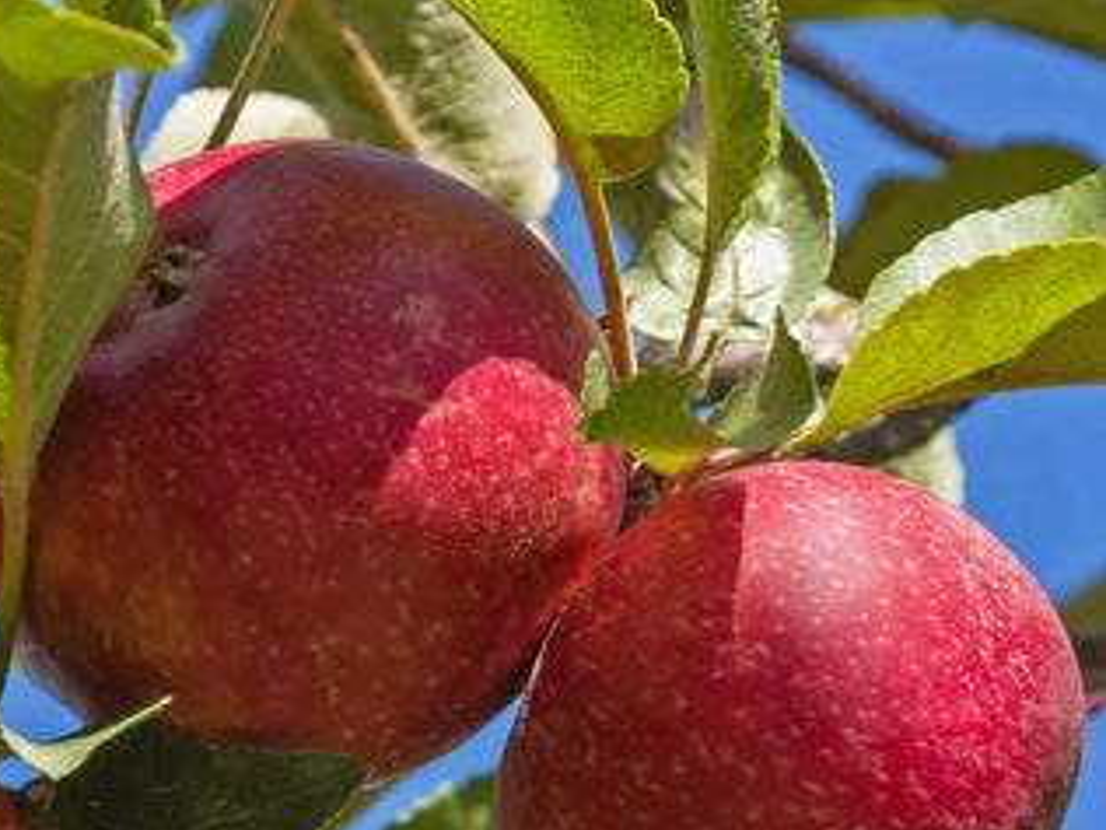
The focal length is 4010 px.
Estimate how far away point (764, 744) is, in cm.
45.7
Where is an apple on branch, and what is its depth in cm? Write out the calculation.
Position in the image: (316, 464)
Endpoints: (106, 716), (491, 204)
Span in the image = √((491 − 106)² + (716 − 204)²) = 641 px
True span ≈ 7.3 cm
Distance from the camera = focal length × true span ÷ span in the image = 4010 × 7.3 ÷ 641 = 45.7 cm
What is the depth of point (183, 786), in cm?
45.4
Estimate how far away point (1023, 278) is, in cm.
45.8
